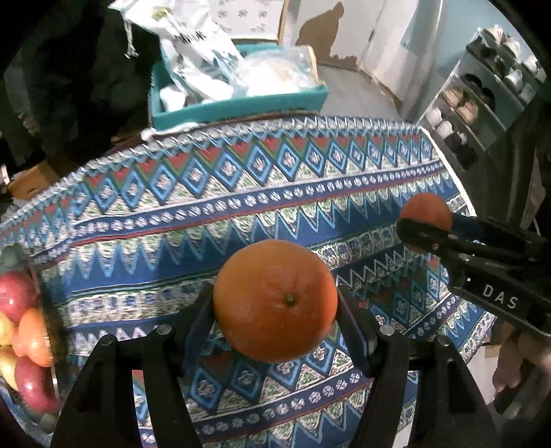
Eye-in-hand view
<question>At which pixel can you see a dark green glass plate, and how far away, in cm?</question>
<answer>I don't see any dark green glass plate in this image.</answer>
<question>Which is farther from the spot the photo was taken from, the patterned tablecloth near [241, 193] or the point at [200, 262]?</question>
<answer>The patterned tablecloth near [241, 193] lies farther out.</answer>
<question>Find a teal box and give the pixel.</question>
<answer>[241, 107]</answer>
